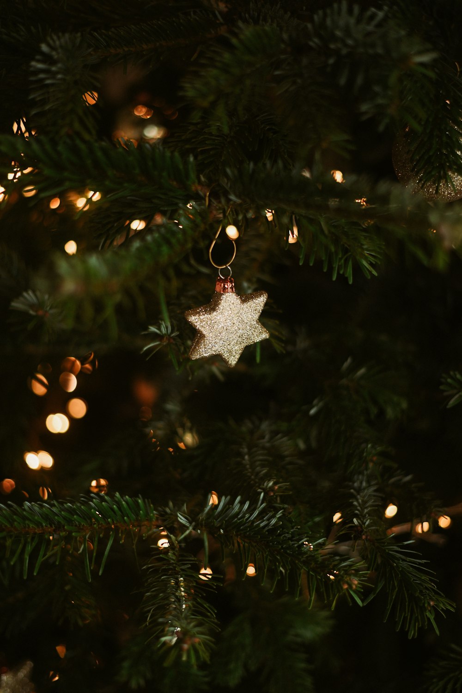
Operator: Quick one: the gold glitter star located at (227,325) or the metal hanging hook, which is bigger? Answer in a sentence.
Robot: I think the gold glitter star.
Operator: Compute the depth of the metal hanging hook in camera coordinates. Answer in a sentence.
Robot: It's about 42.0 cm away.
Operator: Looking at the picture, what's the actual width of the metal hanging hook? Tell me briefly.
Robot: Around 1.7 cm across.
Operator: Measure the gold glitter star located at (227,325) to the metal hanging hook located at (211,249), straight line. Answer in a sentence.
Robot: It's about 7.1 cm.
